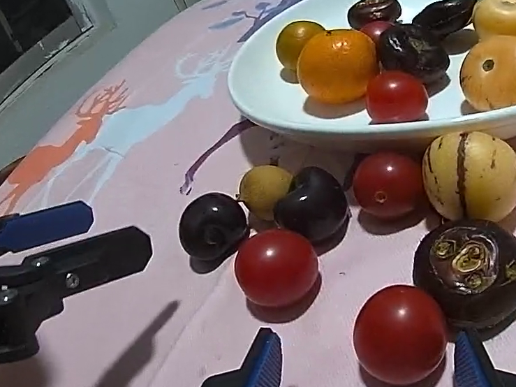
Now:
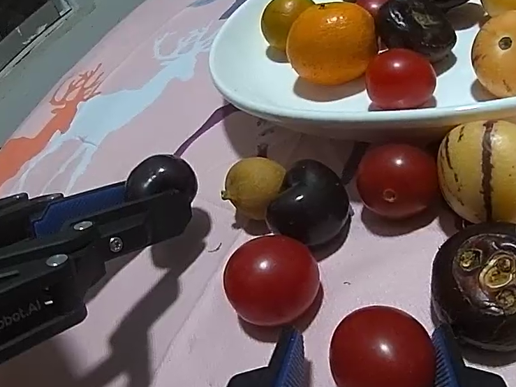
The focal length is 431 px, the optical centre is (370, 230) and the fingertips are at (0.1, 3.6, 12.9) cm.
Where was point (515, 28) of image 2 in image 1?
[497, 51]
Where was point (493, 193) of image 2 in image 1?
[466, 192]
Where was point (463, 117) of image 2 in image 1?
[447, 129]
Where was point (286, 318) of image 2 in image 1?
[287, 301]
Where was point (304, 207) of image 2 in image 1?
[306, 206]
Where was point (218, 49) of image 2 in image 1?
[236, 70]
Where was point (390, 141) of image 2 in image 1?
[383, 150]
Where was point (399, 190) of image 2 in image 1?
[388, 192]
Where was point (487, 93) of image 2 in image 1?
[472, 110]
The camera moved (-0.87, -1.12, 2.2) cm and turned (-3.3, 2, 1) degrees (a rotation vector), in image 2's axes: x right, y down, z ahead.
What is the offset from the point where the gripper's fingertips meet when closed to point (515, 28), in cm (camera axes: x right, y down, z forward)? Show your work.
Match in image 1: (497, 51)
Lens distortion: too large to triangulate
Depth ≈ 15.8 cm
Right of the camera ≈ 6.1 cm
Down from the camera ≈ -8.4 cm
From the fingertips = (right, down, depth) − fingertips = (6.1, -8.4, 15.8) − (0.1, 3.6, 12.9) = (6.0, -12.0, 2.9) cm
Would the fingertips close on that exact spot? no
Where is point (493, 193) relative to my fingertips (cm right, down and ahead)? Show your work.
Match in image 1: (466, 192)
Lens distortion: small
Corrected for the turn = (466, 192) rotated by (3.3, -2, -1) degrees = (450, 166)
Shift in x = 450 − 493 = -43 px
Pixels from centre = 450 − 370 = 80 px
Depth = (focal length × move right − pixels from centre × move ahead) ÷ shift = (431 × (-0.87) − 80 × 2.2) ÷ (-43) = (-374.97 − 176) ÷ (-43) = -550.97 ÷ (-43) = 12.8 cm
Right of the camera = (x − centre x) × depth ÷ focal length = (493 − 370) × 12.8 ÷ 431 = 3.7 cm
Down from the camera = (y − centre y) × depth ÷ focal length = (193 − 230) × 12.8 ÷ 431 = -1.1 cm
From the fingertips = (right, down, depth) − fingertips = (3.7, -1.1, 12.8) − (0.1, 3.6, 12.9) = (3.6, -4.7, -0.1) cm
Would the fingertips close on that exact spot? no
